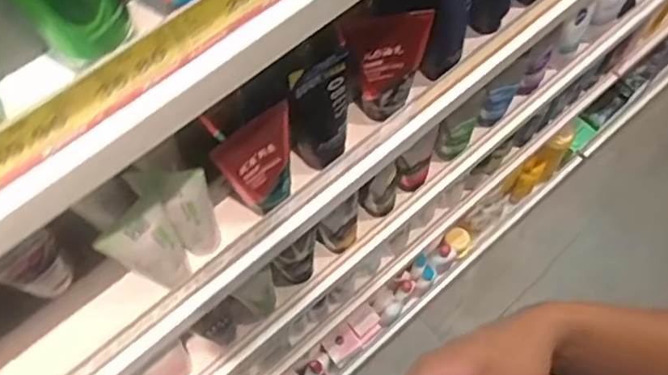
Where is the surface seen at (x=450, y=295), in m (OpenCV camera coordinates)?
(0.288, 0.267, 1.568)

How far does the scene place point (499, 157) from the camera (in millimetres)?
1229

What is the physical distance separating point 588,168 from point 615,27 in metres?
0.632

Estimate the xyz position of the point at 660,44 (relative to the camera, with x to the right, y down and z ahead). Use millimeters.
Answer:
(743, -325, 1454)

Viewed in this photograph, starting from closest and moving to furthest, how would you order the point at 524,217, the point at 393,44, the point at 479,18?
the point at 393,44
the point at 479,18
the point at 524,217

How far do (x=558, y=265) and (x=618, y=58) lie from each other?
584 mm

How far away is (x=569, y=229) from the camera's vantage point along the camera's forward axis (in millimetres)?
1643

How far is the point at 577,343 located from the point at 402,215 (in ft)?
1.695

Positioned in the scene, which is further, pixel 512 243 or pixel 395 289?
pixel 512 243

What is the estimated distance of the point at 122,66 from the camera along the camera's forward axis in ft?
1.025

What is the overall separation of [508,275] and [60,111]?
4.674ft

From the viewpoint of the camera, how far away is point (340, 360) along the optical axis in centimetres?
135.1

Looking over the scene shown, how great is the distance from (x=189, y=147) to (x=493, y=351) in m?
0.307

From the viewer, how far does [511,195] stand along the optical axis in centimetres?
151.9

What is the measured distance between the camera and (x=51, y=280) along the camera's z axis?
52.4 centimetres

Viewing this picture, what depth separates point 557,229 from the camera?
1.626m

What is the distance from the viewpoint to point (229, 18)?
1.129 feet

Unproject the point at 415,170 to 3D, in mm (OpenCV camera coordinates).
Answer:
(115, -25, 896)

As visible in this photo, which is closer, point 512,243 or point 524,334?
point 524,334

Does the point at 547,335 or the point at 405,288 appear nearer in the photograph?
the point at 547,335

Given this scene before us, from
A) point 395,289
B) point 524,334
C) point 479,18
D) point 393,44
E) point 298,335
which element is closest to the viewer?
point 524,334

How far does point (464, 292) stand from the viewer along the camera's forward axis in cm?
155.5

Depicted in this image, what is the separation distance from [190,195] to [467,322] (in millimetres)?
1220
